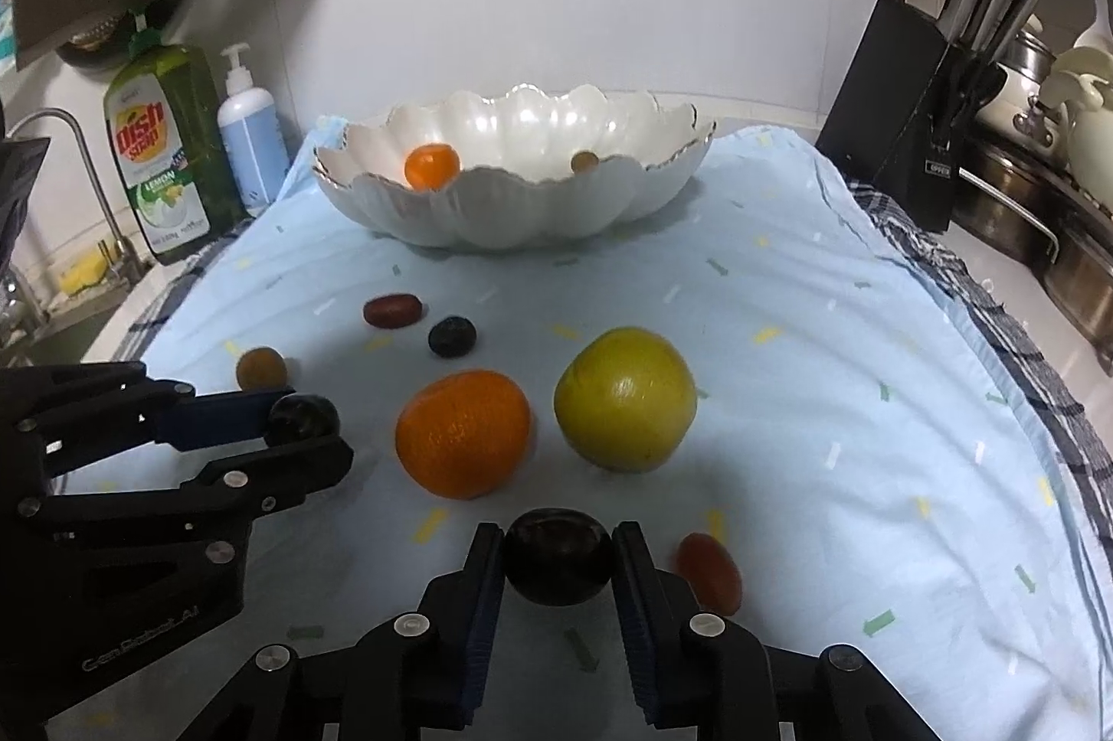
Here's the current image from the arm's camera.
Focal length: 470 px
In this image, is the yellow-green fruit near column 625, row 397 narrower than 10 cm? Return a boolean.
true
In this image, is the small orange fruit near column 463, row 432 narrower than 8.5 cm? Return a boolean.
true
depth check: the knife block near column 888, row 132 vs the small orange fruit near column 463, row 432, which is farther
knife block
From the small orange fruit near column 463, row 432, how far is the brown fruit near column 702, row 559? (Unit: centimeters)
8.3
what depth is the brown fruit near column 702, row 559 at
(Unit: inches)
5.3
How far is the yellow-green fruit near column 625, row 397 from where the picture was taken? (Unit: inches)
5.7
